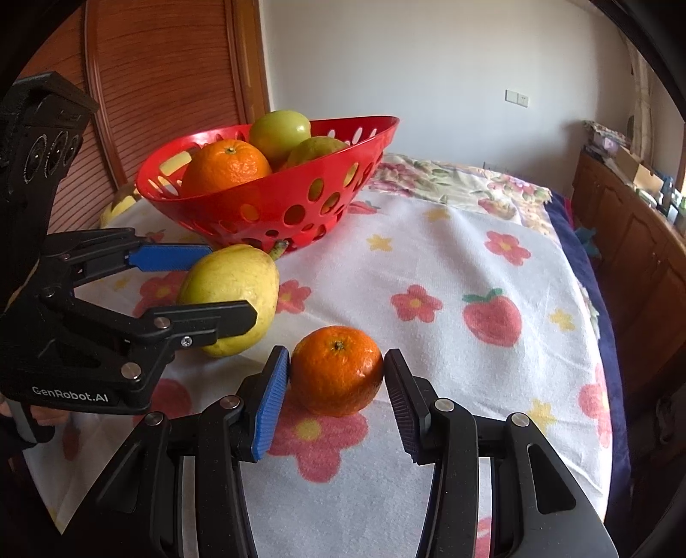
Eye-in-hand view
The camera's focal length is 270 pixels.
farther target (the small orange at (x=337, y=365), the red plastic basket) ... the red plastic basket
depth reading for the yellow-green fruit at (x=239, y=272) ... 13.6 centimeters
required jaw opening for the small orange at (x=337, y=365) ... 4.1 centimeters
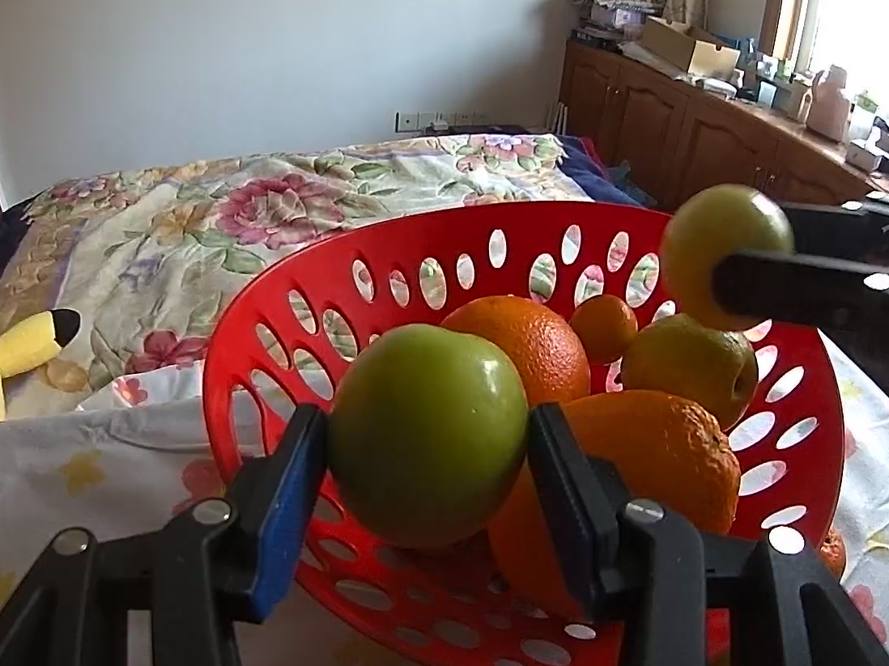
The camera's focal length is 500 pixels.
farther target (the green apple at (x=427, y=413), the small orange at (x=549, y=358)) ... the small orange
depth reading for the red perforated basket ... 18.9 centimeters
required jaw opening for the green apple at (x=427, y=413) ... 4.3 centimeters
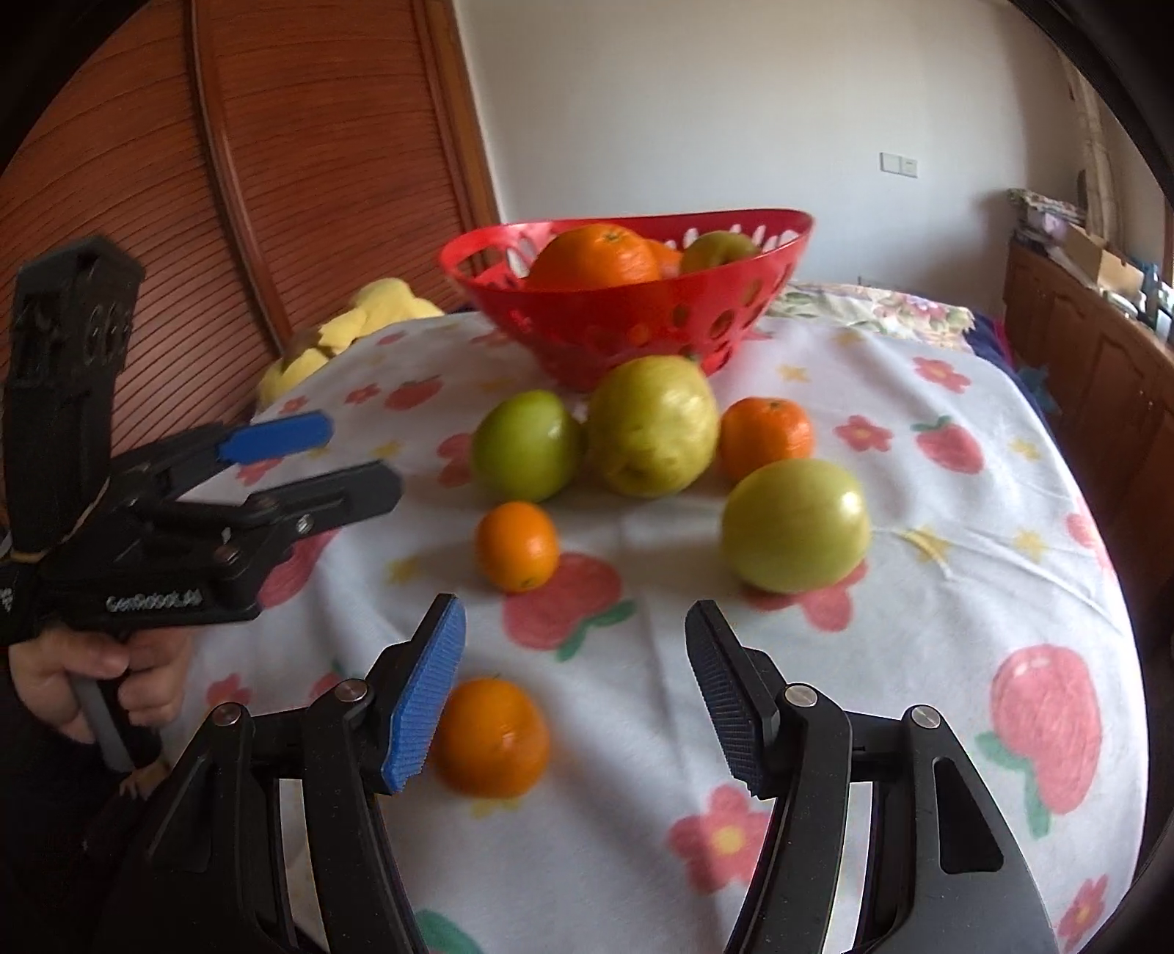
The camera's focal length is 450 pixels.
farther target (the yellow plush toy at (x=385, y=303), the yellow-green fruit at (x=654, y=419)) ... the yellow plush toy
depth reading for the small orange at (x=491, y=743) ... 10.5 centimeters
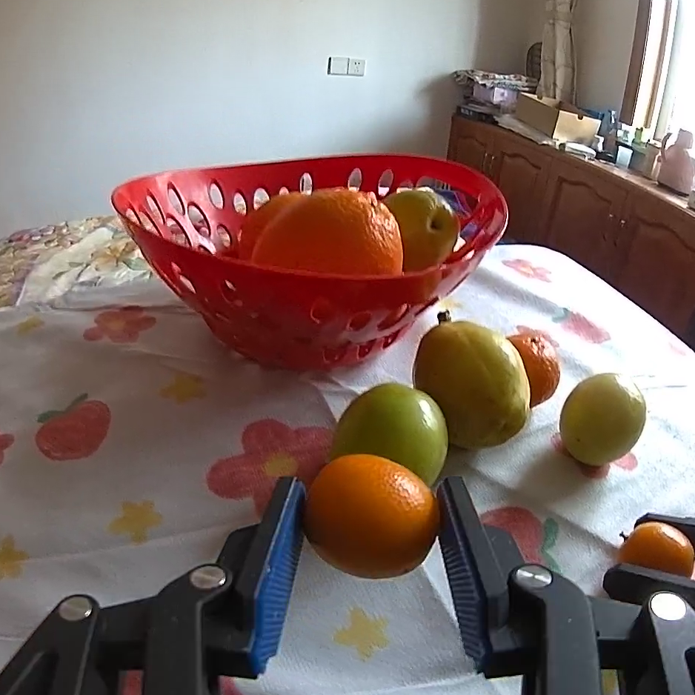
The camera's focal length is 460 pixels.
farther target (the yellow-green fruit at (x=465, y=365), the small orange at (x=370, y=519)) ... the yellow-green fruit
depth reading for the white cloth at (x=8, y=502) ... 16.6 centimeters
